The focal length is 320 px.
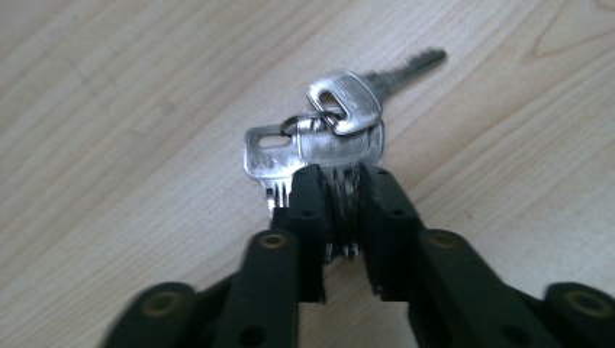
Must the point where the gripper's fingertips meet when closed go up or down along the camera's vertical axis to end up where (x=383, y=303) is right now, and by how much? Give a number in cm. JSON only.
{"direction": "down", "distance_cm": 3.8}

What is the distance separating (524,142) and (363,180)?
0.065m

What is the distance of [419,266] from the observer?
0.229 ft

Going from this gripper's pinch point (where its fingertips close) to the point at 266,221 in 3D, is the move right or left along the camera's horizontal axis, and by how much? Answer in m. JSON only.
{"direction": "left", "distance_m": 0.025}

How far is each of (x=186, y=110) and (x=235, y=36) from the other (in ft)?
0.110

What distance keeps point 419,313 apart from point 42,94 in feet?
0.502

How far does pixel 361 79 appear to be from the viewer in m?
0.104

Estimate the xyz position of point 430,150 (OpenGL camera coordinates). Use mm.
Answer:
(43, 9, -111)

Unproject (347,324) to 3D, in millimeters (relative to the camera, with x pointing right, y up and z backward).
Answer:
(14, -52, -110)

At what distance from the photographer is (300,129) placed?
0.095 m

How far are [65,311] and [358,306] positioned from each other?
0.109m

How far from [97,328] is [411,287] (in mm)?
115

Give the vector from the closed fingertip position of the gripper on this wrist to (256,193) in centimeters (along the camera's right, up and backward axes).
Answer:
(-2.8, 0.0, 0.0)

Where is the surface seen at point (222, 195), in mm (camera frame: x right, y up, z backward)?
(-31, -8, -116)

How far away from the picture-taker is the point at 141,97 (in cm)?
12.0

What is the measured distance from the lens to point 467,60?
11.2 centimetres

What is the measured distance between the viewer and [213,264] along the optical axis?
114mm

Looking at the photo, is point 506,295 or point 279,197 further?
point 279,197

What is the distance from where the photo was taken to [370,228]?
82 mm

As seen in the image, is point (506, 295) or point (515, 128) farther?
point (515, 128)

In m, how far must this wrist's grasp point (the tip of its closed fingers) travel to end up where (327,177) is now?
0.021

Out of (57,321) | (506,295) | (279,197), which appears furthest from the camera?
(57,321)

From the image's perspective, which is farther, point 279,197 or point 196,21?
point 196,21

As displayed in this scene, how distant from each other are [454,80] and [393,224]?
0.224 feet

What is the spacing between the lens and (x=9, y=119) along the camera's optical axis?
0.123 metres

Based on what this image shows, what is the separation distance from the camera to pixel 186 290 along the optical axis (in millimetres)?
62

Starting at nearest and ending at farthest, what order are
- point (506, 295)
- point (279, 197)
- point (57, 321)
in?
point (506, 295) < point (279, 197) < point (57, 321)
